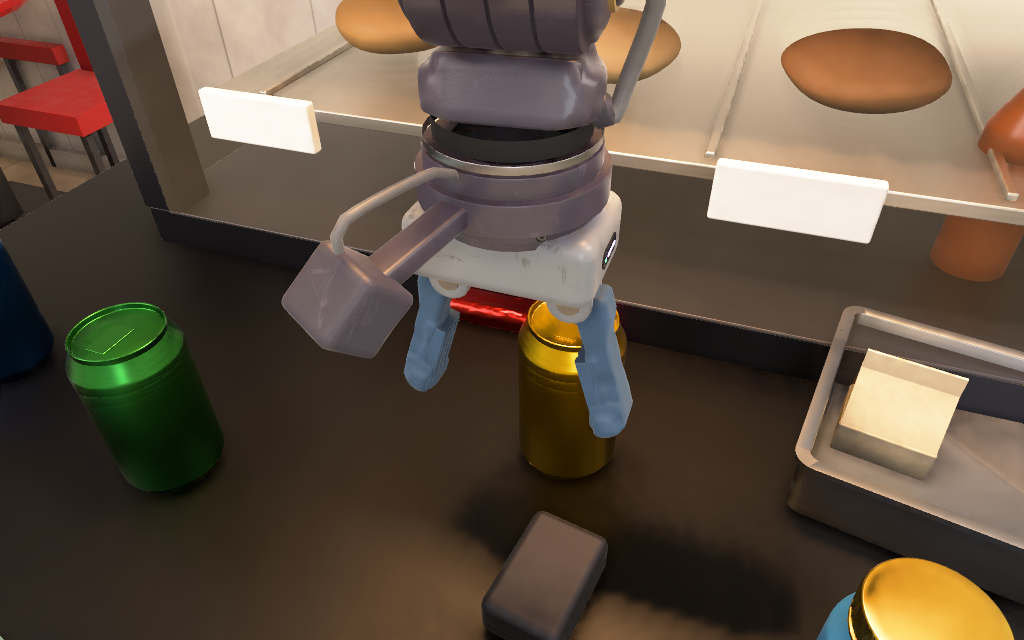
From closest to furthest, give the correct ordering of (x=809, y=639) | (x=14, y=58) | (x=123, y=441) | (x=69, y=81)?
1. (x=809, y=639)
2. (x=123, y=441)
3. (x=69, y=81)
4. (x=14, y=58)

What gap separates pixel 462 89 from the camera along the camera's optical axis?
0.220m

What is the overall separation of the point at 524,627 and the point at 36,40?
3014 millimetres

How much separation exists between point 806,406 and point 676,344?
4.21 inches

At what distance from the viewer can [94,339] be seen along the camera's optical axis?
40.8 centimetres

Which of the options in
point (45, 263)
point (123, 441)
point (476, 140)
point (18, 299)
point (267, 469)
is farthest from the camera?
point (45, 263)

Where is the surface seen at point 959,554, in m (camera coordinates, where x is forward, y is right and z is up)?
(0.397, 0.255, -0.134)

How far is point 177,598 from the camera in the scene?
40.6 centimetres

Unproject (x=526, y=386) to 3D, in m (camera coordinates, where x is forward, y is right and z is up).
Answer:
(0.426, 0.009, -0.041)

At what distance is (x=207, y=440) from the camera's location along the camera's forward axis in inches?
18.00

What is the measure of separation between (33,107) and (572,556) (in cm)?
230.2

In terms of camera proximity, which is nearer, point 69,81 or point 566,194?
point 566,194

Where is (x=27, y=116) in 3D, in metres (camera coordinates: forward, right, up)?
(2.041, -1.418, 0.596)

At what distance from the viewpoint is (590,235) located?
0.783 ft

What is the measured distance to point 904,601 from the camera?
292 mm

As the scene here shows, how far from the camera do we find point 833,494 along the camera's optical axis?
420mm

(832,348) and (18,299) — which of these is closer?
(832,348)

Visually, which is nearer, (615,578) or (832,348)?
(615,578)

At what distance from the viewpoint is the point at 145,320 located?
42.2cm

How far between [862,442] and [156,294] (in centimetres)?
59.7

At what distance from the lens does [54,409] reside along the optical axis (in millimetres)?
527

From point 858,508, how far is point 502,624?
0.222 metres

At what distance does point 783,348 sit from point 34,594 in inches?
20.50
